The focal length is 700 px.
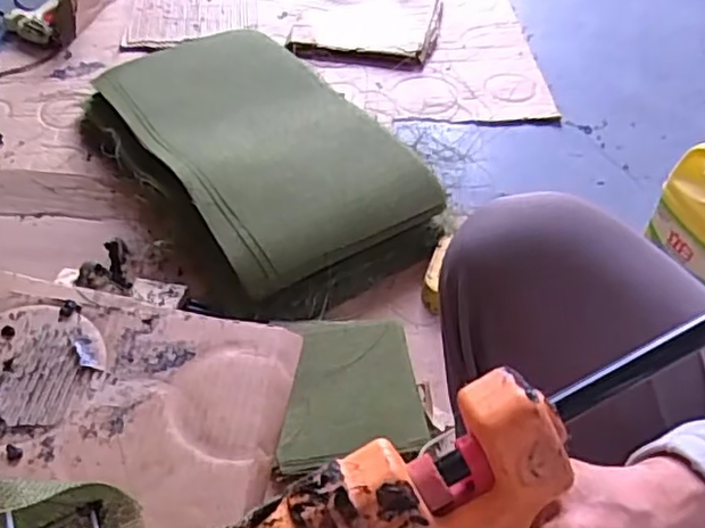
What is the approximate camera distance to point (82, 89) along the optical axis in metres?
1.299

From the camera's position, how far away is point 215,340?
1.674 ft

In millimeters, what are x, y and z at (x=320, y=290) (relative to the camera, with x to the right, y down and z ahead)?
(-45, 37, 947)

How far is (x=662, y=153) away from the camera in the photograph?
3.939 ft

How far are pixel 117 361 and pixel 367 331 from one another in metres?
0.437

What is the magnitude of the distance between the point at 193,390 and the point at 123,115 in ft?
2.496

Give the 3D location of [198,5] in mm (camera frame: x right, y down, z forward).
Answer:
(-330, -551, 1496)

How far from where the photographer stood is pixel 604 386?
26.2 cm

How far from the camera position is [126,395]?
1.564 feet

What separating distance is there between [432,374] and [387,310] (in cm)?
12.2

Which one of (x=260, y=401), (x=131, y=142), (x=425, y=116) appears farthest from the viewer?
(x=425, y=116)

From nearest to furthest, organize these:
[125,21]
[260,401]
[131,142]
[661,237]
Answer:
[260,401], [661,237], [131,142], [125,21]

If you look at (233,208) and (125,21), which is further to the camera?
(125,21)

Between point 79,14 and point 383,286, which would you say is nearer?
point 383,286

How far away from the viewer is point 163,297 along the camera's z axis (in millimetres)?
944

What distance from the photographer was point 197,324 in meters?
0.519

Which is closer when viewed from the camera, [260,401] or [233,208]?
[260,401]

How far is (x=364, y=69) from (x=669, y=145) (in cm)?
55.3

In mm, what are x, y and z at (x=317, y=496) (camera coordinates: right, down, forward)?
(-12, 82, 242)

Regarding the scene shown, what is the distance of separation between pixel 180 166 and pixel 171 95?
0.558 ft

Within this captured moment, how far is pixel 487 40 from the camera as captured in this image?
4.697 feet

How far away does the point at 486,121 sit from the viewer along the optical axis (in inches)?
49.34

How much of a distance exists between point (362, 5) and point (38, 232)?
83.4 cm
